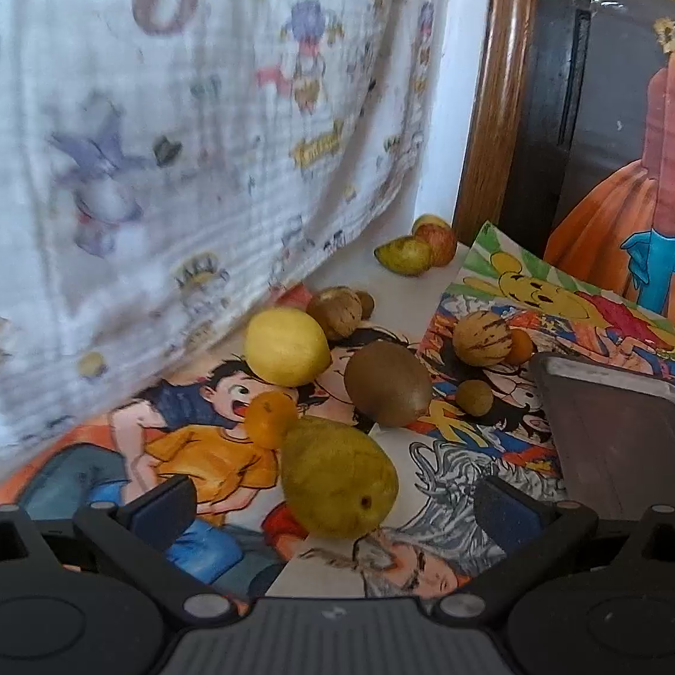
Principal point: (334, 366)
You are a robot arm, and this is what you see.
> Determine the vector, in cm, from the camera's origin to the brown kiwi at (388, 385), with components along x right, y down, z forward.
(3.3, 0.8, 26.8)
